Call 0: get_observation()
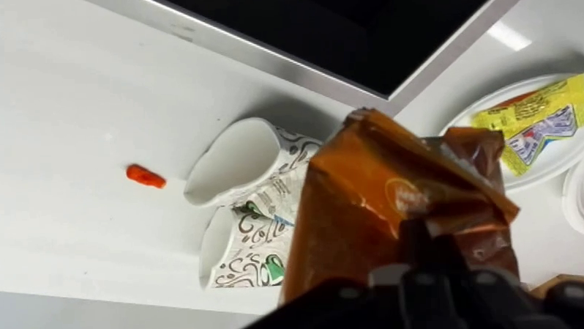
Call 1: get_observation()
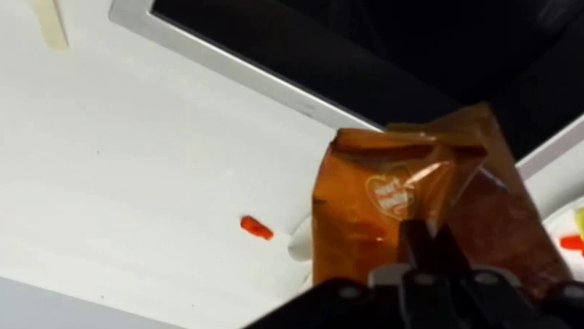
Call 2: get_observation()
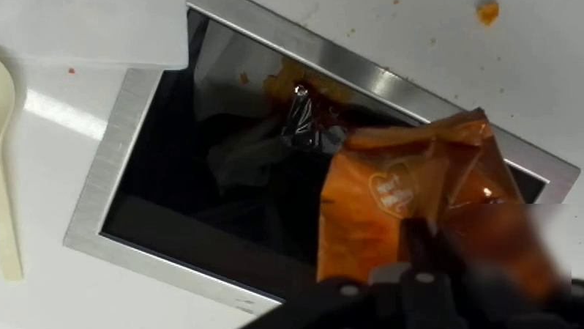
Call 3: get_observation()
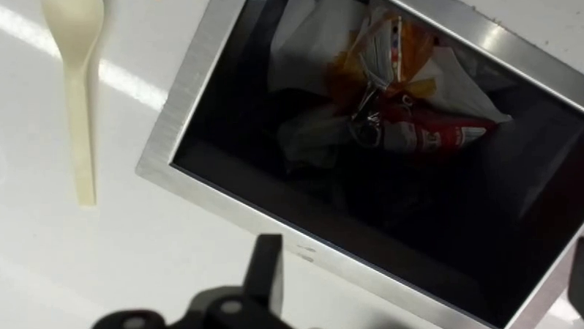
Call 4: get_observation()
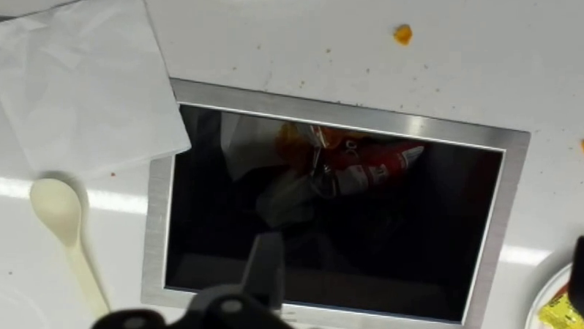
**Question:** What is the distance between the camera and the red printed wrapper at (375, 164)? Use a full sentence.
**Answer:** In camera coordinates, the red printed wrapper at (375, 164) has a depth of 0.704 metres.

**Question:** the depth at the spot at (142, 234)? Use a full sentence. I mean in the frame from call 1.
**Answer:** Looking through the camera, the spot at (142, 234) is about 0.464 metres away.

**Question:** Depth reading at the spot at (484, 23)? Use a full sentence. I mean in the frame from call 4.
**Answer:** The depth of the spot at (484, 23) is 0.392 metres.

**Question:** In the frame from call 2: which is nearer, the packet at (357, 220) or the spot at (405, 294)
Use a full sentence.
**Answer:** Comparing the packet at (357, 220) and the spot at (405, 294), the smaller distance from the camera belongs to the spot at (405, 294).

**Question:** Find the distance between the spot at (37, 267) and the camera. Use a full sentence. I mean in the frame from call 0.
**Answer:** The camera sees the spot at (37, 267) at a depth of 0.487 metres.

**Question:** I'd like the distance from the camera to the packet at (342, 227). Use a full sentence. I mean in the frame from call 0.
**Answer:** The scene depth at the packet at (342, 227) is 0.165 metres.

